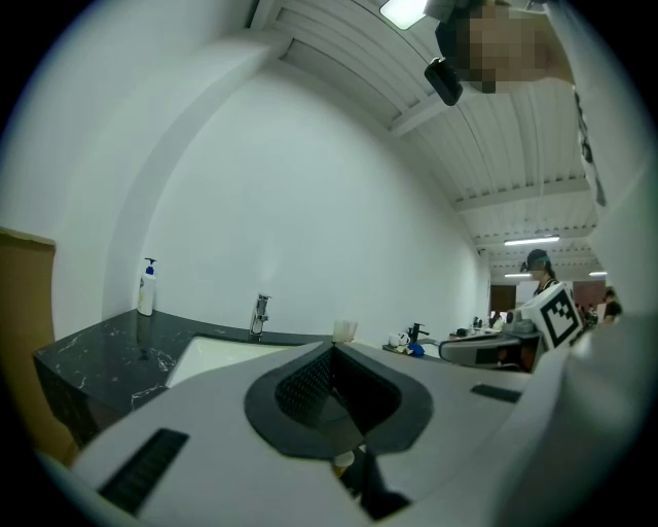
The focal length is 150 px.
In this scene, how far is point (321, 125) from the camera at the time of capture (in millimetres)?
860

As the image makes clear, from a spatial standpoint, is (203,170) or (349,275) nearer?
(203,170)

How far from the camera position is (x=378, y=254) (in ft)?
3.478

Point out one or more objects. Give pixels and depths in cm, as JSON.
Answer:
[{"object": "faucet", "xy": [259, 313], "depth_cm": 57.1}]

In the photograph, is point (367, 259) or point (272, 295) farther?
point (367, 259)

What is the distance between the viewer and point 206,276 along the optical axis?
54.8 cm

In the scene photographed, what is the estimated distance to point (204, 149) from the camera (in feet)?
1.708

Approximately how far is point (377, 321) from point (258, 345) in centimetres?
80.4

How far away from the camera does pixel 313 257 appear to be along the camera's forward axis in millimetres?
804

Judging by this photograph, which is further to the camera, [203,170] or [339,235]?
[339,235]

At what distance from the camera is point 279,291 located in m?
0.707

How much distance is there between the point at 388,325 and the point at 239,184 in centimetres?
129.8

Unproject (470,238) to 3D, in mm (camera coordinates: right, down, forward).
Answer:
(3012, -557, 2639)

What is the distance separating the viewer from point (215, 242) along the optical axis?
57.1 cm

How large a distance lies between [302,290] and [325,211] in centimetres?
45.5

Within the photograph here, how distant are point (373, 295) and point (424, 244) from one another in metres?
0.870

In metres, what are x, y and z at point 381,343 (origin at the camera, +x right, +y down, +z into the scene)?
(0.390, 0.593, 1.058)

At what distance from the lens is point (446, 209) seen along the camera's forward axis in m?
1.889
